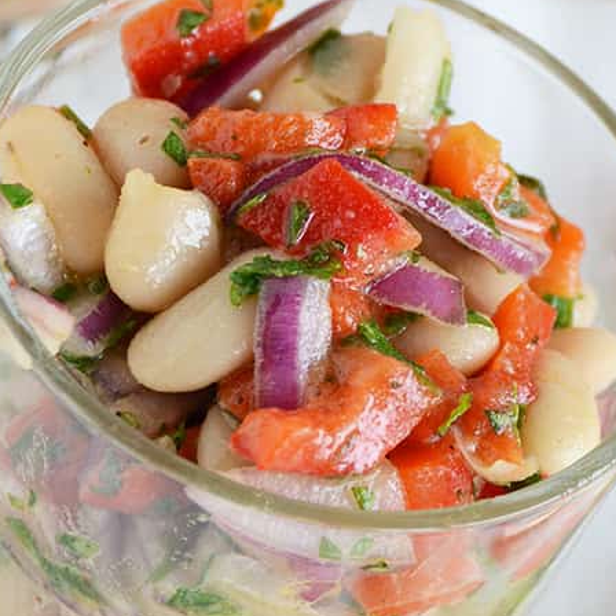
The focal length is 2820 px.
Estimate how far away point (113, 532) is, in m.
0.282
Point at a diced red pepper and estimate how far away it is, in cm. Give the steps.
Pixel: (340, 418)
Opposite edges: (245, 457), (428, 381)
Size in the image = sqrt((428 - 245)^2 + (457 - 381)^2) = 198 px
Physical size: about 2.0 cm
Distance from the camera = focal length * physical size / size in the image = 2820 * 2.0 / 198 = 28.5 cm
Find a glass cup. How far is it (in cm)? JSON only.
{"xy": [220, 583], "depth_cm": 27.9}
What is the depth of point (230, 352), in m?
0.286
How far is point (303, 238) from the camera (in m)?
0.291
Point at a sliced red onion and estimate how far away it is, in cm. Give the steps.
Pixel: (417, 204)
Opposite edges: (283, 164), (547, 256)
Size in the image = sqrt((547 - 283)^2 + (256 - 164)^2) = 280 px
Physical size: about 3.0 cm
Distance from the camera = focal length * physical size / size in the image = 2820 * 3.0 / 280 = 30.2 cm
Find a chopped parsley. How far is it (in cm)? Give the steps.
Pixel: (283, 270)
Opposite edges: (230, 285), (340, 255)
Size in the image = sqrt((340 - 230)^2 + (285 - 255)^2) = 114 px
Physical size: about 1.2 cm
Distance from the camera = focal length * physical size / size in the image = 2820 * 1.2 / 114 = 29.7 cm
